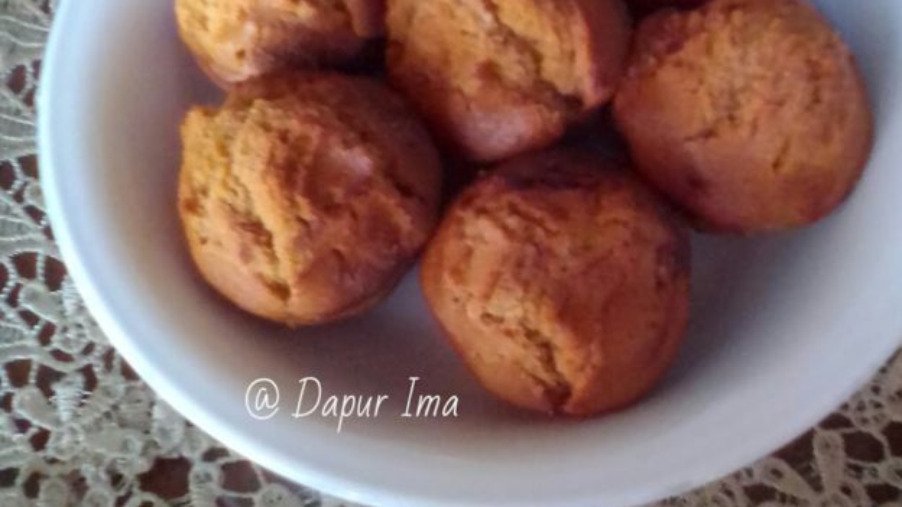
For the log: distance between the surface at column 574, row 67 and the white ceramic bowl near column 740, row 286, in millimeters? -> Around 68 millimeters.
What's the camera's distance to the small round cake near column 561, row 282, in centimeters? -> Looks like 32.4 centimeters.
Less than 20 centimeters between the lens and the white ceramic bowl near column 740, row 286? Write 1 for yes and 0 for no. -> 0
